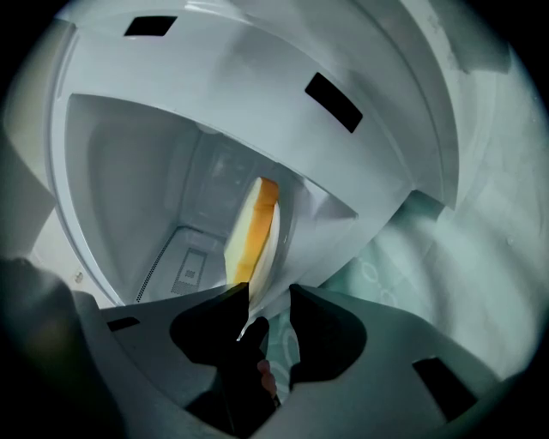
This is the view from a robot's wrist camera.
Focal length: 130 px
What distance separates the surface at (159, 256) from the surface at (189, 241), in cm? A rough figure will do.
Approximately 10cm.
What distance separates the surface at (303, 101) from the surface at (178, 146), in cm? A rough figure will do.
Approximately 25cm.
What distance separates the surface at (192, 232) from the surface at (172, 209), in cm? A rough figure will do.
Approximately 9cm.
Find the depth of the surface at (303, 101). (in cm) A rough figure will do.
Approximately 4cm.
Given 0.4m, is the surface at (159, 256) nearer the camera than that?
Yes.
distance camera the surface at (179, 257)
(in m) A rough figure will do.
Approximately 0.28m.
